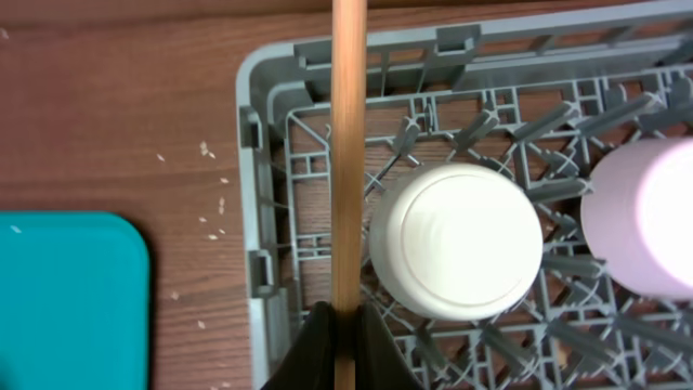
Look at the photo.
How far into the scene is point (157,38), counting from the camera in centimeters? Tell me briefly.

Somewhere near 35.3 centimetres.

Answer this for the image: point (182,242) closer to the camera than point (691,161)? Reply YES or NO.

NO.

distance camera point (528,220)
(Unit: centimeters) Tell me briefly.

About 21.6 centimetres.

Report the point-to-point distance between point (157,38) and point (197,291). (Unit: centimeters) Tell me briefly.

Roughly 25.5 centimetres.

